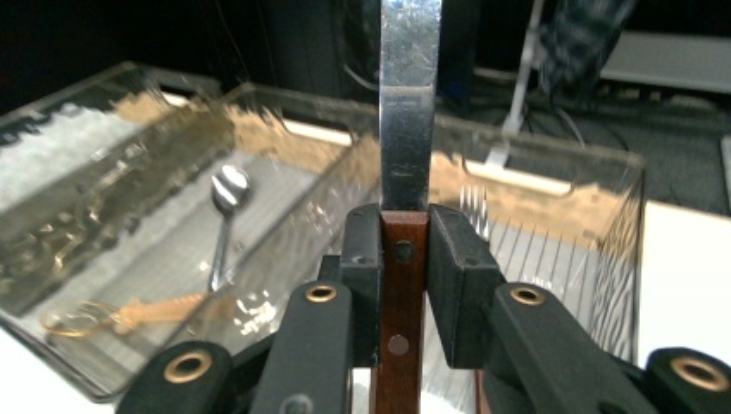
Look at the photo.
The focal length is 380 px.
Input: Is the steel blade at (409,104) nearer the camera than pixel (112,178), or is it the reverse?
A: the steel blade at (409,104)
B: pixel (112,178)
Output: A: the steel blade at (409,104)
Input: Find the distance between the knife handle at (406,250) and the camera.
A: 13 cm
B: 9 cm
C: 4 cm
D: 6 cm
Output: B: 9 cm
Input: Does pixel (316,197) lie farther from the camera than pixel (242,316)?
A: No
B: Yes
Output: B: Yes
